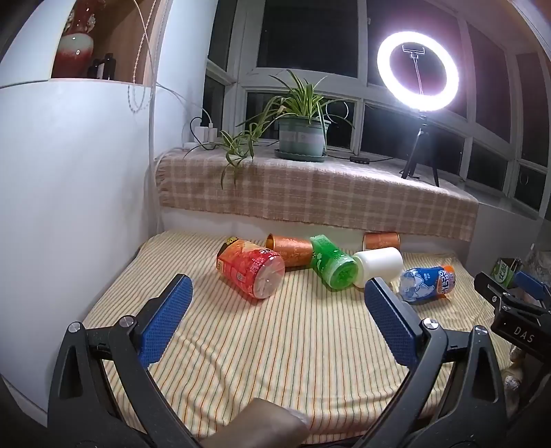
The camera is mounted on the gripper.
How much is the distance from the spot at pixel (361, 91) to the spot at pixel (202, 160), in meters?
The distance is about 1.01 meters.
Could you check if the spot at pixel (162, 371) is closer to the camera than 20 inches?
Yes.
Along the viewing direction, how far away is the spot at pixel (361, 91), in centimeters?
Approximately 98 centimeters.
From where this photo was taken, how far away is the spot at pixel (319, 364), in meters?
Looks like 0.23 meters.
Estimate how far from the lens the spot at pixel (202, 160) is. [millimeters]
It's 475 millimeters away.
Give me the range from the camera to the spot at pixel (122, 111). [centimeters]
Somewhere near 33 centimeters.
